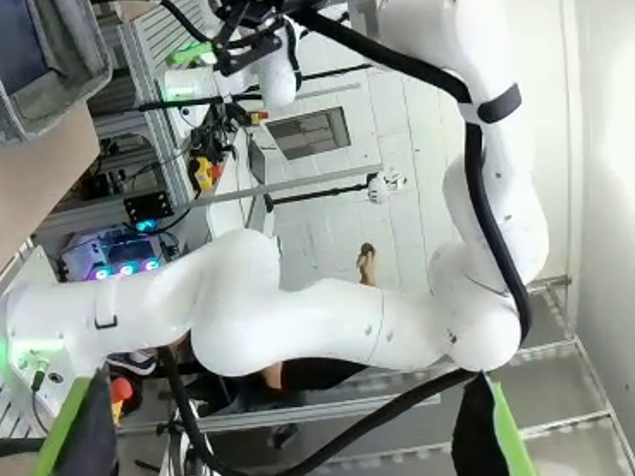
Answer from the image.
<question>What is the depth value of the spot at pixel [596, 375]?
[A] 0.45 meters
[B] 1.88 meters
[C] 0.92 meters
[D] 3.82 meters</question>
<answer>[D] 3.82 meters</answer>
<question>What is the depth value of the spot at pixel [494, 179]?
[A] 0.32 meters
[B] 0.64 meters</question>
<answer>[B] 0.64 meters</answer>
<question>What is the depth value of the spot at pixel [599, 315]?
[A] 5.36 meters
[B] 7.85 meters
[C] 2.50 meters
[D] 3.66 meters</question>
<answer>[D] 3.66 meters</answer>
<question>What is the depth value of the spot at pixel [417, 248]?
[A] 2.16 meters
[B] 3.68 meters
[C] 1.26 meters</question>
<answer>[B] 3.68 meters</answer>
<question>What is the depth value of the spot at pixel [575, 366]?
[A] 16.73 meters
[B] 3.91 meters
[C] 8.09 meters</question>
<answer>[B] 3.91 meters</answer>
<question>What is the depth value of the spot at pixel [291, 308]?
[A] 0.78 meters
[B] 1.72 meters</question>
<answer>[A] 0.78 meters</answer>
